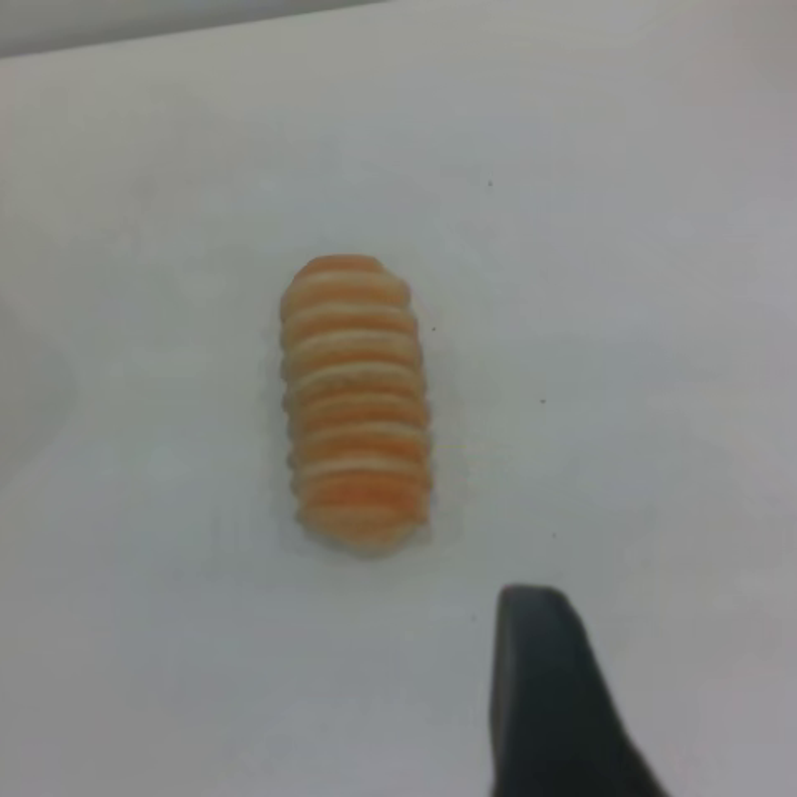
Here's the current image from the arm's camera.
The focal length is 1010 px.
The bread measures 6.3cm across.
